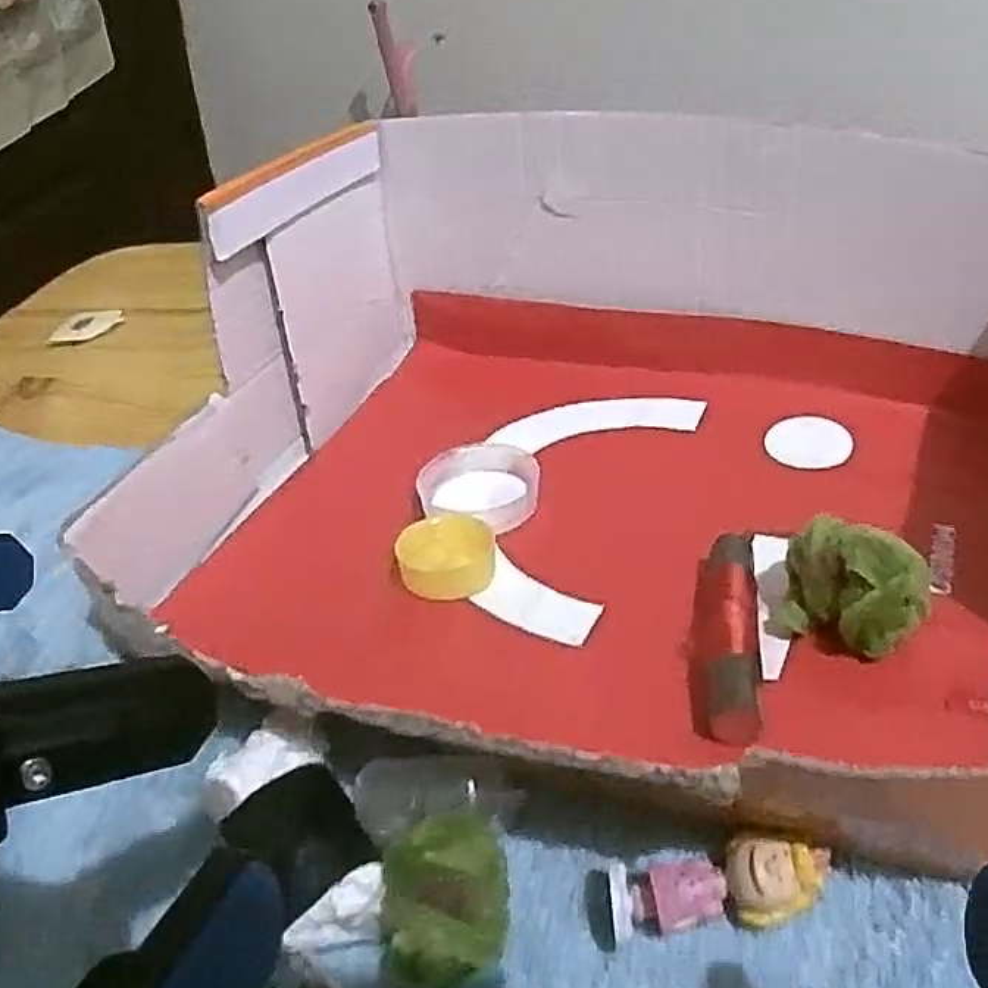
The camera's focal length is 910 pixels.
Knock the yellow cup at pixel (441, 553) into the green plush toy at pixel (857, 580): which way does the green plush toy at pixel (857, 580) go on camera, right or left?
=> right
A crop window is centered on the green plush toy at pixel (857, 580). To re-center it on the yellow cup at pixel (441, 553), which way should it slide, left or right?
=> left
